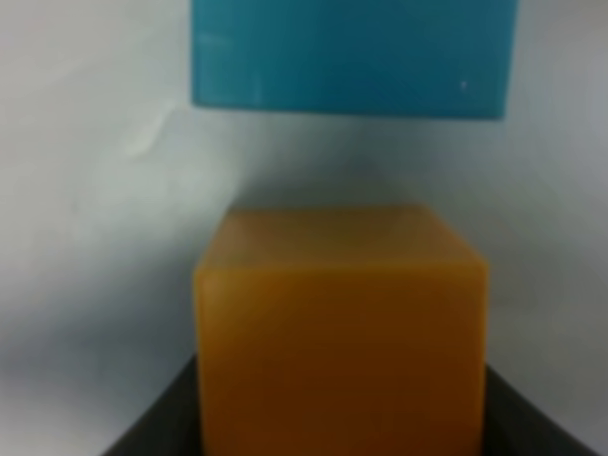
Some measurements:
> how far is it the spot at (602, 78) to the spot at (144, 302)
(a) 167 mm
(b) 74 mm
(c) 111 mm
c
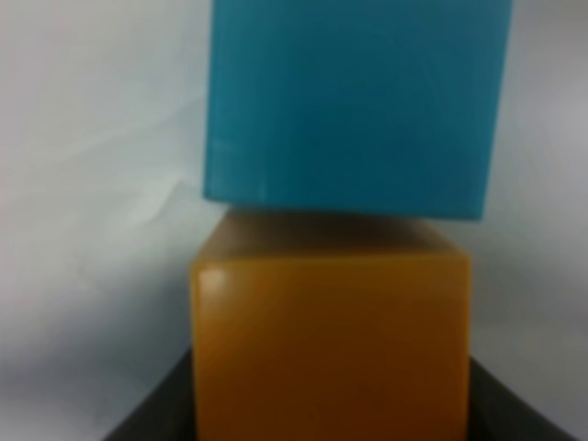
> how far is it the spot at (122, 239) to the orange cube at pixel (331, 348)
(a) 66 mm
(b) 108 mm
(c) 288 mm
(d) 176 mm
a
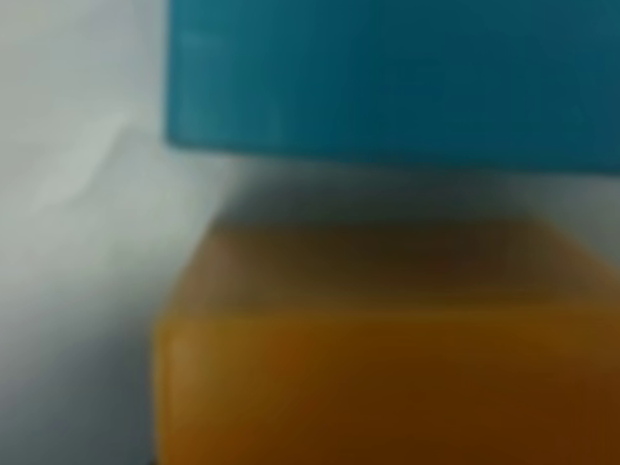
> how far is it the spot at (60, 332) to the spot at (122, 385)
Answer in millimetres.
10 mm
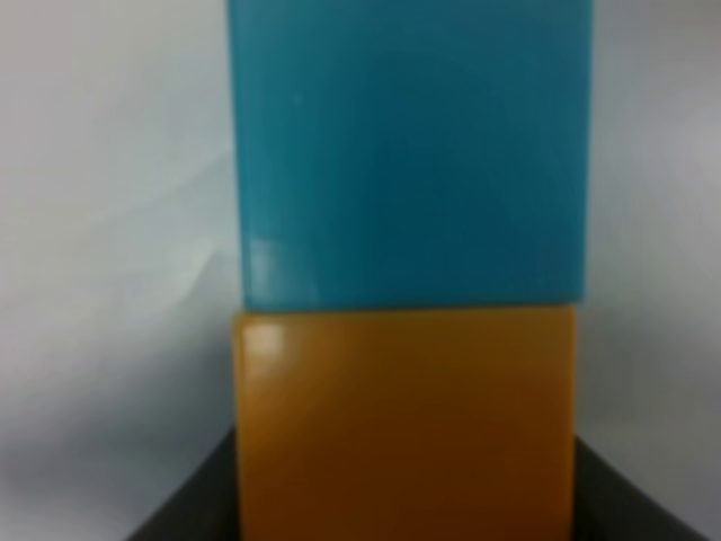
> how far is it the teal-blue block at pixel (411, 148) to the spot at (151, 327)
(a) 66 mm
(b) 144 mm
a
